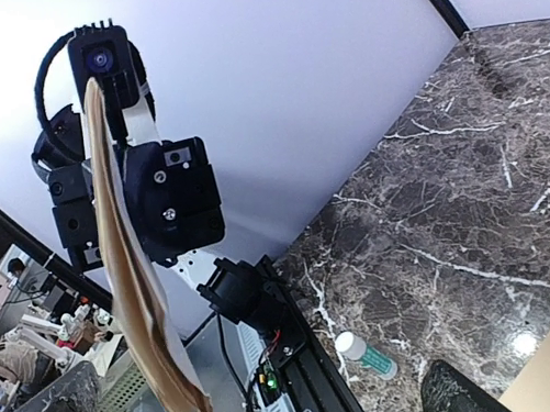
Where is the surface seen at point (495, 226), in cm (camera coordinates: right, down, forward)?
(26.5, 2.6, 40.0)

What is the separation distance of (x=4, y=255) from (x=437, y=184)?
925mm

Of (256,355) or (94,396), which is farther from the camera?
(256,355)

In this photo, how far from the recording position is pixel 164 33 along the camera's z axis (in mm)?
637

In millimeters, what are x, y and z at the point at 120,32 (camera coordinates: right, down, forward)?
(-87, -97, 184)

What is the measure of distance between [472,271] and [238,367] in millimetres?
415

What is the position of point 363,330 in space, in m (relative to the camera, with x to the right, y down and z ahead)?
(0.117, 0.162, 0.465)

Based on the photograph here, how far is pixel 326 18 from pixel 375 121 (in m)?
0.247

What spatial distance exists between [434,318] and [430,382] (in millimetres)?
341

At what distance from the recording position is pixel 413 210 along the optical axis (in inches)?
21.31

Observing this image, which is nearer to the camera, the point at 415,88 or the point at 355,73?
the point at 355,73

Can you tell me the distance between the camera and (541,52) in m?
0.494

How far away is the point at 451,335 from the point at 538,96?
0.378m

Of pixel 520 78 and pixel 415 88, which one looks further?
pixel 415 88

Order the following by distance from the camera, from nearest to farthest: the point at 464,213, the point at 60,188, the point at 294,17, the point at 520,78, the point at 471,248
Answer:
the point at 60,188, the point at 471,248, the point at 464,213, the point at 520,78, the point at 294,17

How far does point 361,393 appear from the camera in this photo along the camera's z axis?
0.397 metres

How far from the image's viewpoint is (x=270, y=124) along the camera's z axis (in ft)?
2.406

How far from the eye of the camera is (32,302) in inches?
33.98

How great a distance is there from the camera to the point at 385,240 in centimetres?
55.1

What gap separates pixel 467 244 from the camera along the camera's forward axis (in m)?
0.423

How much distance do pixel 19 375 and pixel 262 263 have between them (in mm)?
3098

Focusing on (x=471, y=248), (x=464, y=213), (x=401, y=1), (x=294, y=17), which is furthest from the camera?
(x=401, y=1)

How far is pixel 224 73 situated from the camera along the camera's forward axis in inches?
27.00
